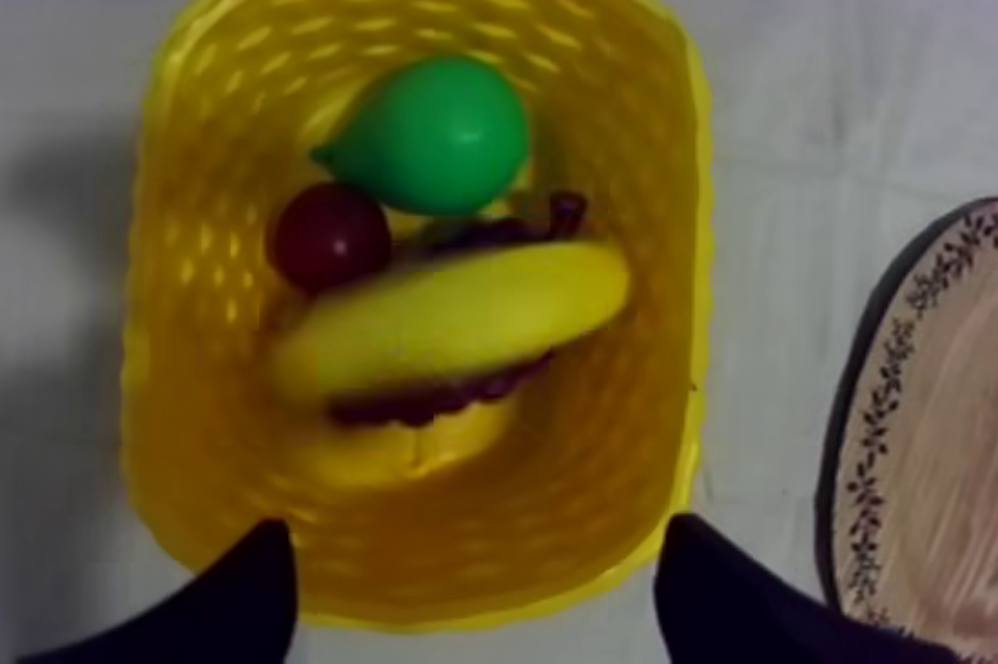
How wide is the green pear, for grasping purposes? About 7.2cm.
How much is the distance from the yellow basket at (180, 436) to the small red fruit at (329, 236)? About 10.0cm.
